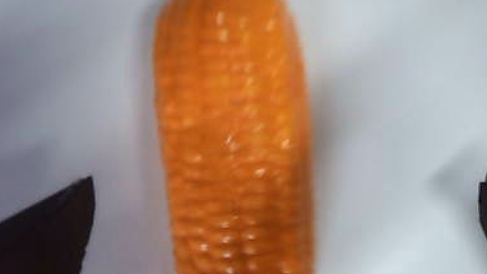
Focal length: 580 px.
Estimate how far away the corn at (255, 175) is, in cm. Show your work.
Real size ≈ 4.4 cm
Endpoints: (167, 186), (309, 170)
Size in the image = √((309 - 167)² + (186 - 170)²) = 143 px
Distance = focal length × real size / size in the image = 580 × 4.4 / 143 = 17.8 cm
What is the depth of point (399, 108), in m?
0.229
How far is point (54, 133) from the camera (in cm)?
21.3
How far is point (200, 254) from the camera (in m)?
0.169
